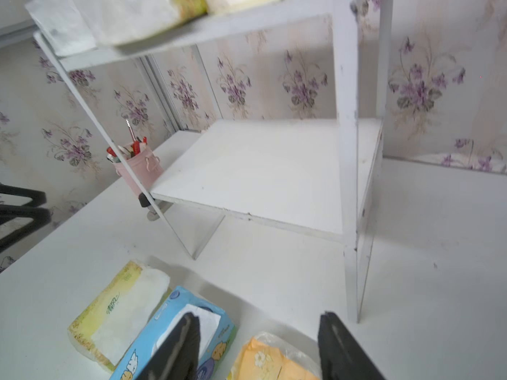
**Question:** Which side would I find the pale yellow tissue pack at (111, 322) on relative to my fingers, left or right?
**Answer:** left

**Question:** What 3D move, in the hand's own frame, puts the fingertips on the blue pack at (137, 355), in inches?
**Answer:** 6 to the left / 9 down / 5 forward

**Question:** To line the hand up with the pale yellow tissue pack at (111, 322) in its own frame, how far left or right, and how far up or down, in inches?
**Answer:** 8 to the left / 9 down

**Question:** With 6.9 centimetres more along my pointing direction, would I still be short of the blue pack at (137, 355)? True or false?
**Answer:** true

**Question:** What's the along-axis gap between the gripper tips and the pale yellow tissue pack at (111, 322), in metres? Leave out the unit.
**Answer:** 0.17

